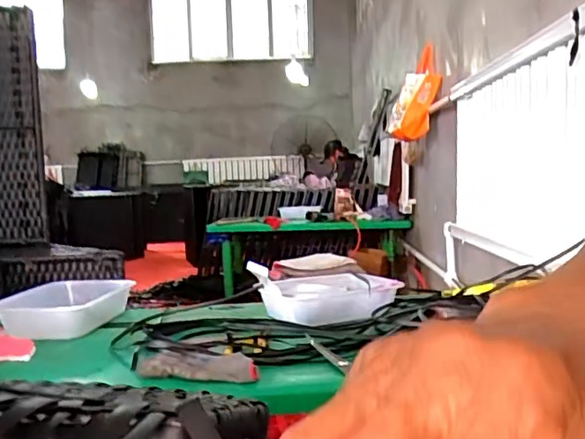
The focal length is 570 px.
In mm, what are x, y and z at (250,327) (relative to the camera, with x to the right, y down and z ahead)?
(-84, 214, 1122)

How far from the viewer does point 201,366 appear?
2.858 feet

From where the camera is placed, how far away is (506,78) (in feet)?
4.902

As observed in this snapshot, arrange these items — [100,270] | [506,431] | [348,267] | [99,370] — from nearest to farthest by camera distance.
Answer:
[506,431]
[99,370]
[100,270]
[348,267]

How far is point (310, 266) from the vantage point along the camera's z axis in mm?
2868

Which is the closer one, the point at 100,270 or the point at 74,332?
the point at 74,332

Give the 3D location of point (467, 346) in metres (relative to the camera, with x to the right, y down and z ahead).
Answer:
(0.047, 0.034, 0.152)

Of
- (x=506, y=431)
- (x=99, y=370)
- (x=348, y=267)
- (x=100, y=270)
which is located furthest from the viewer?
(x=348, y=267)

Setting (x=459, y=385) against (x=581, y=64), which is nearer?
(x=459, y=385)

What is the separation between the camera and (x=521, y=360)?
14.0 cm

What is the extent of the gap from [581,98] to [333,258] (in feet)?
6.039

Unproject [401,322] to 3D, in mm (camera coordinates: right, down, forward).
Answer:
(195, 185, 1019)

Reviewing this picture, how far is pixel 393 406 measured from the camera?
14.5 cm

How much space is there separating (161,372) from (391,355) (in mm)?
754

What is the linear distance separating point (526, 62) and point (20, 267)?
1291 millimetres

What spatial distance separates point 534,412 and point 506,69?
148.1cm

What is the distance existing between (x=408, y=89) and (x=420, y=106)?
0.473 feet

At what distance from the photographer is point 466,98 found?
1.833m

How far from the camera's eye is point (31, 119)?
1.519m

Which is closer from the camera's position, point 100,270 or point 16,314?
point 16,314

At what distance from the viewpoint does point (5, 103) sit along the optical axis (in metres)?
1.505

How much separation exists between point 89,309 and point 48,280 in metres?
0.314

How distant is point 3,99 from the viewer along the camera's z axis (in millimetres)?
1499
